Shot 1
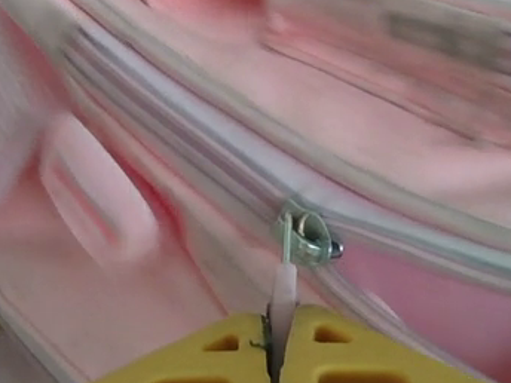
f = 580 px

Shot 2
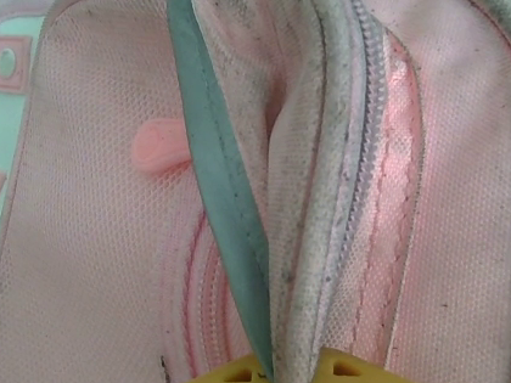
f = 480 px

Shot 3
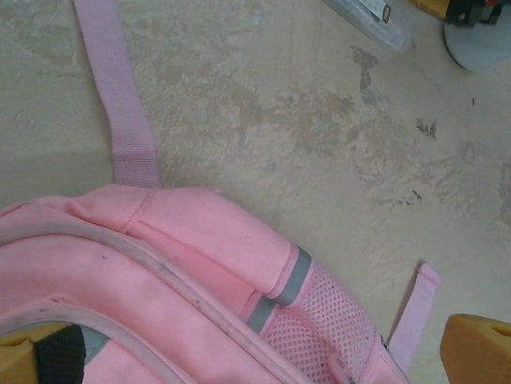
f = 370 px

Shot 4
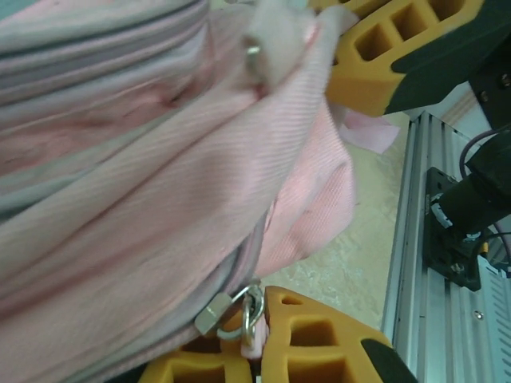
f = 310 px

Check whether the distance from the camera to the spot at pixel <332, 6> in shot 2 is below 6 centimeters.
nope
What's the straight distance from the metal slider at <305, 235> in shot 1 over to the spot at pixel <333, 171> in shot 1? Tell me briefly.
It's about 1.4 centimeters.
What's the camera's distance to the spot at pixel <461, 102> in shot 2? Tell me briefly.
The spot at pixel <461, 102> in shot 2 sits about 10.5 centimeters away.
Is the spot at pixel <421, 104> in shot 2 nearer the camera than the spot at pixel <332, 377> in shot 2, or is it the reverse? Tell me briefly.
It's the spot at pixel <332, 377> in shot 2.
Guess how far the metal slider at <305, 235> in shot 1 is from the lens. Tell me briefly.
Roughly 10.6 centimeters from the viewpoint.
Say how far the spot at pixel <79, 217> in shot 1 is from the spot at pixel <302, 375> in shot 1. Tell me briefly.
Roughly 7.7 centimeters in a straight line.
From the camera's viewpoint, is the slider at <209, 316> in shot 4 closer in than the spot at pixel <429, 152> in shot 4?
yep
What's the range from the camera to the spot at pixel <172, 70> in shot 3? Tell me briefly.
The depth is 24.4 centimeters.
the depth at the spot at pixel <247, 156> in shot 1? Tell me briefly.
The depth is 11.4 centimeters.
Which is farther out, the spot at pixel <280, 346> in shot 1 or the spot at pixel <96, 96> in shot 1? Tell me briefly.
The farther one is the spot at pixel <96, 96> in shot 1.
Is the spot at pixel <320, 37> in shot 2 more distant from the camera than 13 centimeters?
nope
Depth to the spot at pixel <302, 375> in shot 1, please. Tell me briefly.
About 7.3 centimeters from the camera.
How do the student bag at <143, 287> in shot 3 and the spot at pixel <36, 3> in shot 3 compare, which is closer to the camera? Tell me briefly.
The student bag at <143, 287> in shot 3 is closest.
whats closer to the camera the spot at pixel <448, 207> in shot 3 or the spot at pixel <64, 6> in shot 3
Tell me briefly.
The spot at pixel <64, 6> in shot 3 sits closer.
